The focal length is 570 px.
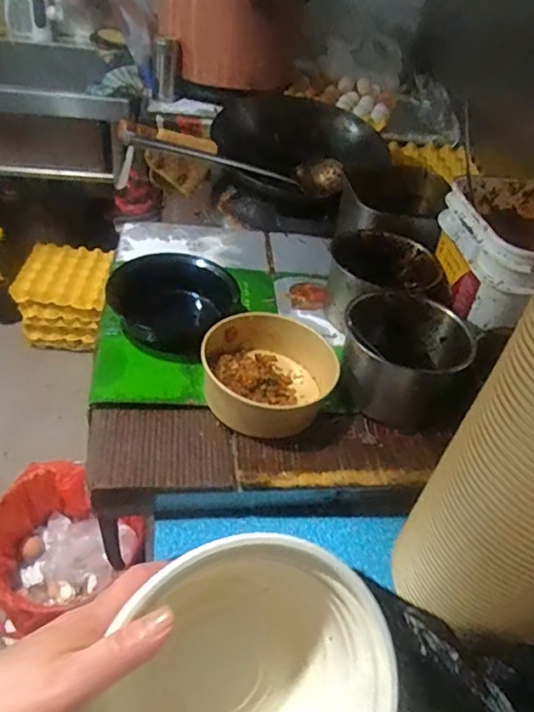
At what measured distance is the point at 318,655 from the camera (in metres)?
0.357

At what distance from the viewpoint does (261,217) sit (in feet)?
4.042

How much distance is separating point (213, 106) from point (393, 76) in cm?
67.2

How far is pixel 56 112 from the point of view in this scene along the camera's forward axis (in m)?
1.437

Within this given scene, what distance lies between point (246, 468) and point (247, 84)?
1.490m

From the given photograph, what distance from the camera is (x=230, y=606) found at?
363 millimetres

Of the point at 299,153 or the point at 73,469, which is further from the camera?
the point at 299,153

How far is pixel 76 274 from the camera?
1.840 meters

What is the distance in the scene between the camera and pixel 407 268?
0.864 m

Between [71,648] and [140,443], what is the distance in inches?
14.86

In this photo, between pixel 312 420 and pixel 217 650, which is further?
pixel 312 420

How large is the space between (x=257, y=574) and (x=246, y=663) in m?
0.057

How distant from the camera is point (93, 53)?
181.6 centimetres

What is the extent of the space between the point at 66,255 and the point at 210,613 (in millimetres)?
1721

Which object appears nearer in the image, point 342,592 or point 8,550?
point 342,592

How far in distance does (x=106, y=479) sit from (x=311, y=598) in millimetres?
292

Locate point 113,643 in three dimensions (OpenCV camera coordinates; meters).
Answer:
(-0.071, 0.133, 0.263)

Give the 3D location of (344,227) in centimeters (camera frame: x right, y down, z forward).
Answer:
(12.3, -20.4, 89.9)

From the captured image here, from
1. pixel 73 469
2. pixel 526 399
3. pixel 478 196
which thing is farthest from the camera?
pixel 73 469

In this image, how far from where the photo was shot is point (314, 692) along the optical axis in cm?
35.1

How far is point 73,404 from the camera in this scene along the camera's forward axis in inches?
70.89

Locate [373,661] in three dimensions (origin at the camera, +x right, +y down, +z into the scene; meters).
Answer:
(0.060, 0.173, 0.321)

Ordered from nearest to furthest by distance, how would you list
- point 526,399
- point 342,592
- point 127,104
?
point 342,592 < point 526,399 < point 127,104
